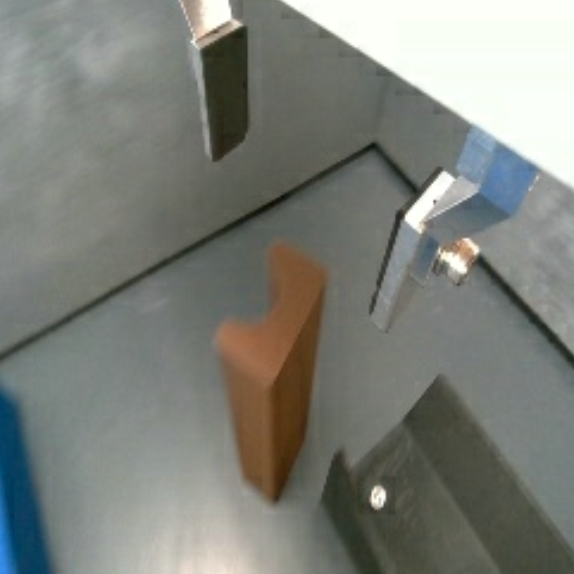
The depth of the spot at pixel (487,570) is 24.1 centimetres.
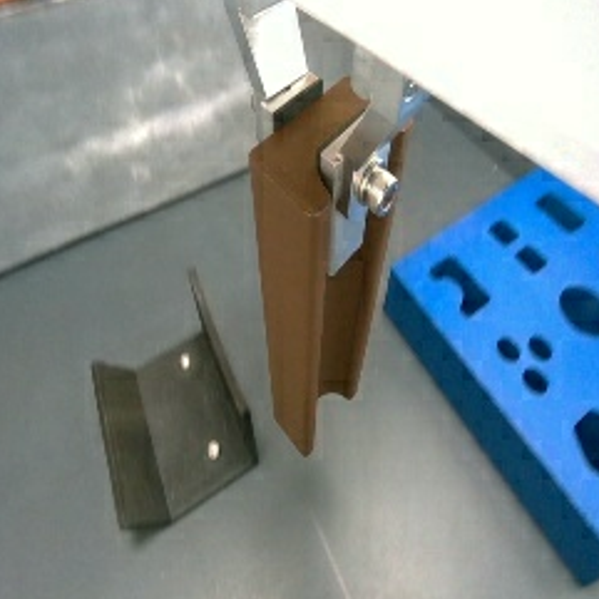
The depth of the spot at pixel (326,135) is 12.7 centimetres.
